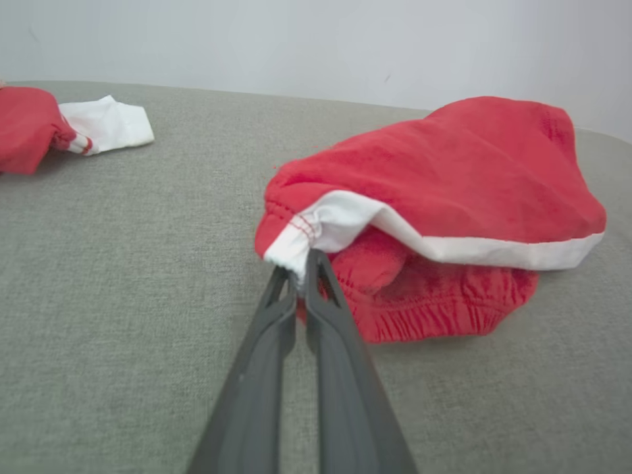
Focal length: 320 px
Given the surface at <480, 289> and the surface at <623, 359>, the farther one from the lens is the surface at <623, 359>.
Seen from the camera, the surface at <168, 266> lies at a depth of 0.16m.
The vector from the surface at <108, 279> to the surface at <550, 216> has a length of 0.23m.
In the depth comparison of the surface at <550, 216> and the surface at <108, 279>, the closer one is the surface at <108, 279>.
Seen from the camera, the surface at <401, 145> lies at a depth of 0.15m.
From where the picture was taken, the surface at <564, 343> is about 0.18m away.
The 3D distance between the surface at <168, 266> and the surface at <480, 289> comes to 0.15m.
